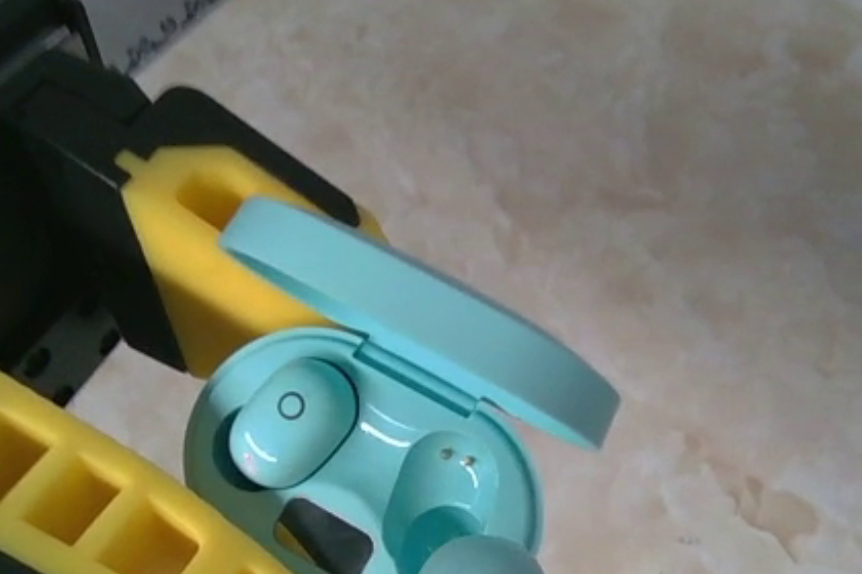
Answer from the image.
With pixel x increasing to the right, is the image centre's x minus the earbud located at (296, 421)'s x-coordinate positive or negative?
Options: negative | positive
positive

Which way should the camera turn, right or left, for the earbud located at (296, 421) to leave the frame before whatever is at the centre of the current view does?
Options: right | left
right

